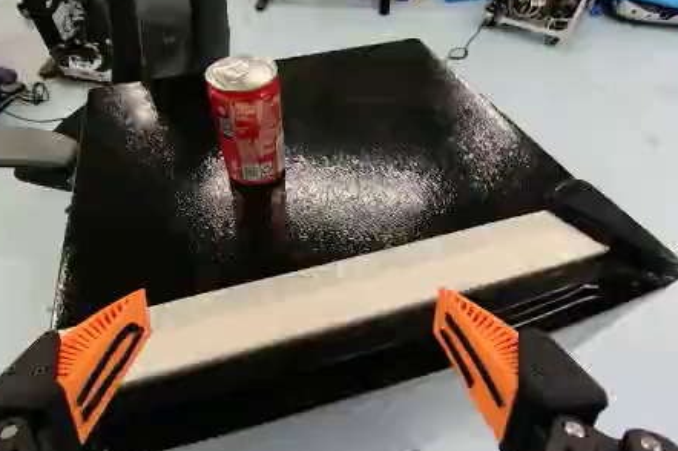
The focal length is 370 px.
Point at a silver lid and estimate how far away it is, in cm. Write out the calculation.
Pixel: (236, 72)
Edge pixels: (206, 73), (275, 73)
Apparent size = 275 - 206 = 69 px
Actual size ~ 5.3 cm
Depth = focal length * actual size / apparent size = 370 * 5.3 / 69 = 28.4 cm
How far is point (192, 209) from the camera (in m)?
0.337
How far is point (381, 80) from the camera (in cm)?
46.8
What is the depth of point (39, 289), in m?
1.230
